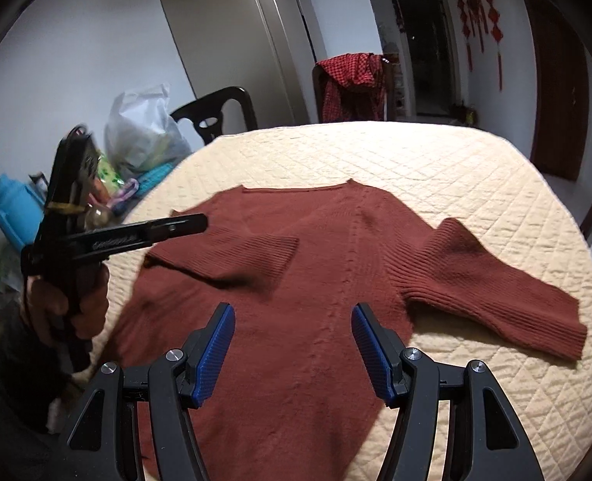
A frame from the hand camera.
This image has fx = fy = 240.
Q: Between the surface at [231, 124] and the surface at [438, 67], which is nearer the lens? Answer in a sentence.
A: The nearer one is the surface at [231, 124].
Q: Distance of the surface at [297, 105] from the lens? Answer in a sentence.
A: It's about 1.009 m away.
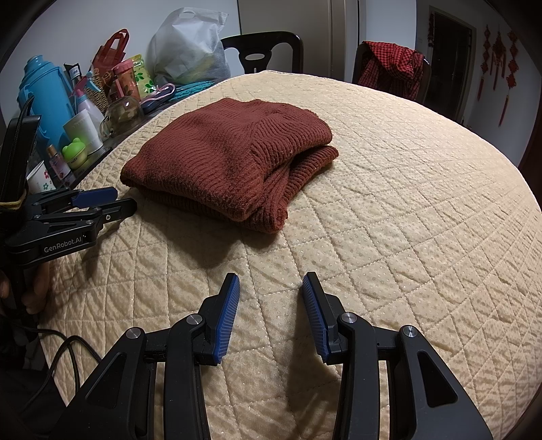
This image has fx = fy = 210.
Q: Between the surface at [214, 308] and the surface at [261, 220], which is nearer the lens? Answer in a sentence.
A: The nearer one is the surface at [214, 308].
Q: Distance of the surface at [342, 246] from the lens? Answer in a sentence.
A: It's about 0.134 m away.
